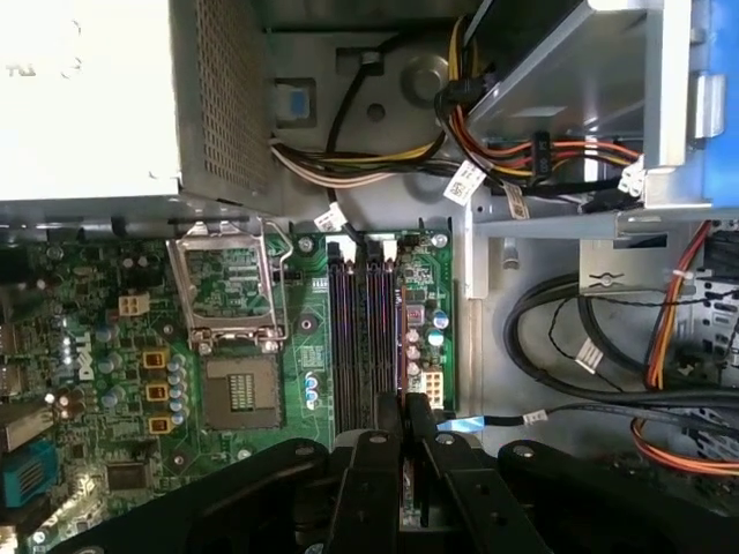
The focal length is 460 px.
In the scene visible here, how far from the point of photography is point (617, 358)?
239mm

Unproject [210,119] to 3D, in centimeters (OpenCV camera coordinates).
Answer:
(-4.4, -4.5, 12.5)

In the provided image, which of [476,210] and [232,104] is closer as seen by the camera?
[232,104]

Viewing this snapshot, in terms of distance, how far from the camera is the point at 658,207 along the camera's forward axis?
10.5 centimetres

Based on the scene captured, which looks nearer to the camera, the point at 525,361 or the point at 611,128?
the point at 611,128

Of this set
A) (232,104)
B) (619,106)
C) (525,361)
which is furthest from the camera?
(525,361)

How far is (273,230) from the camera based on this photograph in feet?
0.73

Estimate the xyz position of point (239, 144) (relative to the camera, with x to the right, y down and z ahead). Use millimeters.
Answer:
(-46, -48, 160)

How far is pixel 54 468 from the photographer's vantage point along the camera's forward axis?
250mm

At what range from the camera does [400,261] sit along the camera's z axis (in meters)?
0.25

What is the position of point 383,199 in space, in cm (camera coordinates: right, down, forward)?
(0.7, -4.6, 25.3)

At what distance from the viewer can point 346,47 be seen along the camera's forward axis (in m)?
0.24

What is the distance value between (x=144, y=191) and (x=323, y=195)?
6.10 inches

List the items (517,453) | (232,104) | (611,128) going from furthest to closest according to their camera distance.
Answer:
(611,128), (232,104), (517,453)

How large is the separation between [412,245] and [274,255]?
2.89 inches

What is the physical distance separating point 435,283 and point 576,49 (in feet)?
0.47

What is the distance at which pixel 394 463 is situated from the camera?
0.10 metres

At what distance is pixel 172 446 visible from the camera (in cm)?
25.3

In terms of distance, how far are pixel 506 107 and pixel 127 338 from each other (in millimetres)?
220

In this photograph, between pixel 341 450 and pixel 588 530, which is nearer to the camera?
pixel 588 530

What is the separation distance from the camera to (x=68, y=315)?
243mm

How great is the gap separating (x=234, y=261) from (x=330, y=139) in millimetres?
83

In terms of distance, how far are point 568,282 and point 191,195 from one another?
0.21m
